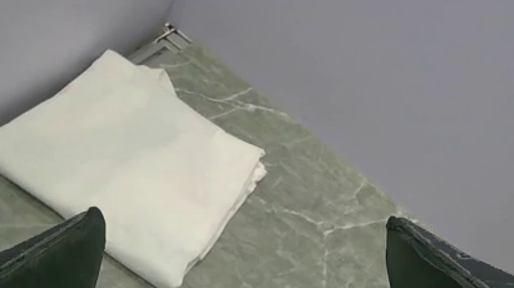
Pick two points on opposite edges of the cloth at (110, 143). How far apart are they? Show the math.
Actual span: about 23.5 cm
Endpoints: (50, 99), (223, 226)
Span in pixels = sqrt((223 - 50)^2 + (226 - 99)^2) = 215 px
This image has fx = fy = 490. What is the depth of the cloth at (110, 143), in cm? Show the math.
Depth = focal length * actual span / span in pixels = 490 * 23.5 / 215 = 53.6 cm
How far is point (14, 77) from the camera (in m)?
0.47
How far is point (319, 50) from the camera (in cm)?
69.4
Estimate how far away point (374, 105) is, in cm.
70.6
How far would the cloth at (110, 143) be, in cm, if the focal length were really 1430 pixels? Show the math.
Depth = focal length * actual span / span in pixels = 1430 * 23.5 / 215 = 156.3 cm
